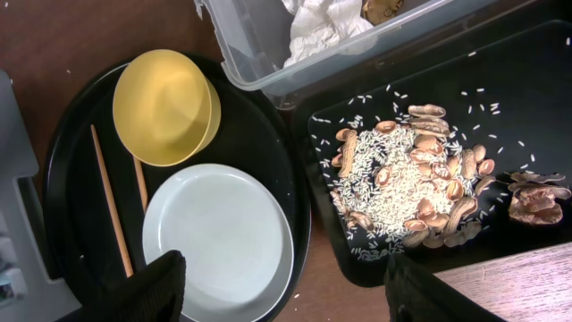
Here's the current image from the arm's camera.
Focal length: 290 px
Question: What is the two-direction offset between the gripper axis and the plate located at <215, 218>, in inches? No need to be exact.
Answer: The sideways and vertical offset from the gripper's axis to the plate located at <215, 218> is 3 in to the left and 5 in down.

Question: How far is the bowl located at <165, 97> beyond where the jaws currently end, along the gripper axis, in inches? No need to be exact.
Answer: 10 in more.

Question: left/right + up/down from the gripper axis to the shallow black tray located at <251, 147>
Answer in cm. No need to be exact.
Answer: Shift 4 cm to the left and 5 cm down.

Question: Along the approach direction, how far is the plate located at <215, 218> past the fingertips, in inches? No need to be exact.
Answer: Estimated 8 in.

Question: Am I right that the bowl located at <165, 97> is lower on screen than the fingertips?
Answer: No.

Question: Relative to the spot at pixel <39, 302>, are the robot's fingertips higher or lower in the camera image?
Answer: The robot's fingertips are higher in the camera image.

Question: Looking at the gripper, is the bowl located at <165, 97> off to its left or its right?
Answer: I'd say left.

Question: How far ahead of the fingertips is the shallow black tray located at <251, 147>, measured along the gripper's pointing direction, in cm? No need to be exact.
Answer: 23 cm.

